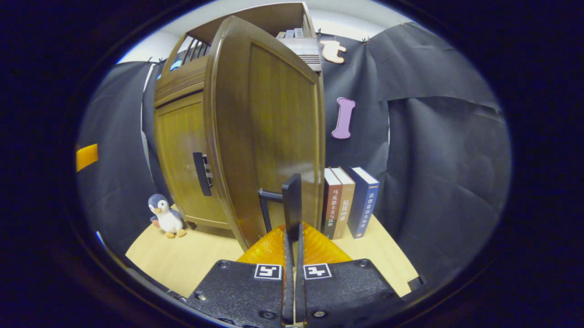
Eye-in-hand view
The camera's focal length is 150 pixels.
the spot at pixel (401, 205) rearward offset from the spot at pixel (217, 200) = 30cm.
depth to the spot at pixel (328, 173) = 48cm.
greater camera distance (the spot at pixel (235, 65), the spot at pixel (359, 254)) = The spot at pixel (359, 254).
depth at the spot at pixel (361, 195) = 42cm.
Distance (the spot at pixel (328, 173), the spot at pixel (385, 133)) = 73cm.
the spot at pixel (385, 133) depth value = 87cm.
